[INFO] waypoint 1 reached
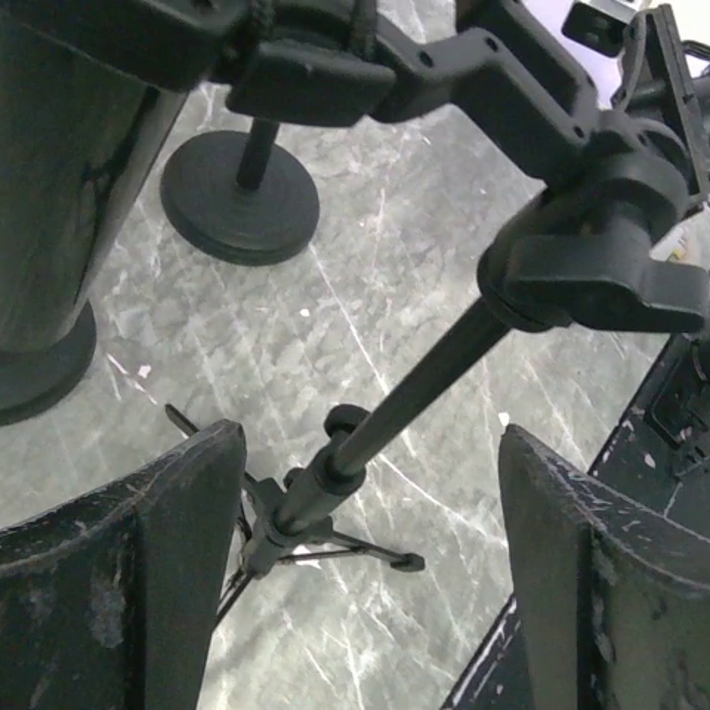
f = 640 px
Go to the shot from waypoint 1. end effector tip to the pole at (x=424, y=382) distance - 1.8 cm
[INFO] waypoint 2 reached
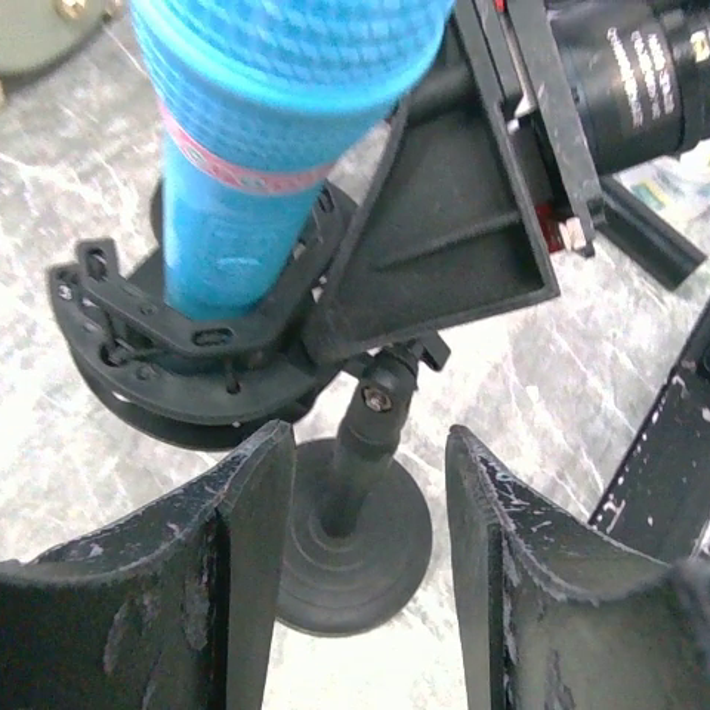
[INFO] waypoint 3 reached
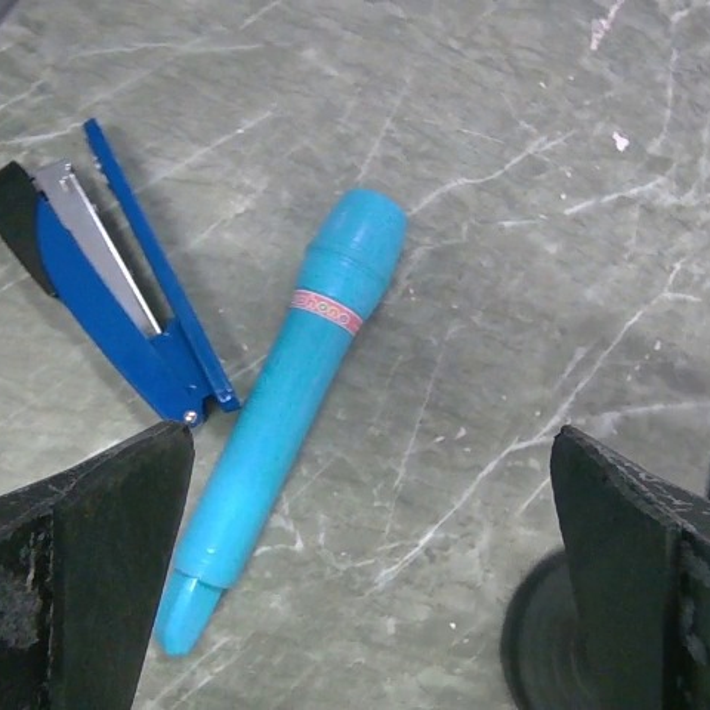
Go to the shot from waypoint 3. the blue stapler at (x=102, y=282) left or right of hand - left
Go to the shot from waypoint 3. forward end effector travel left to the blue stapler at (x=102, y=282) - 13.0 cm
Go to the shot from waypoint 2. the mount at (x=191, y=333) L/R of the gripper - left
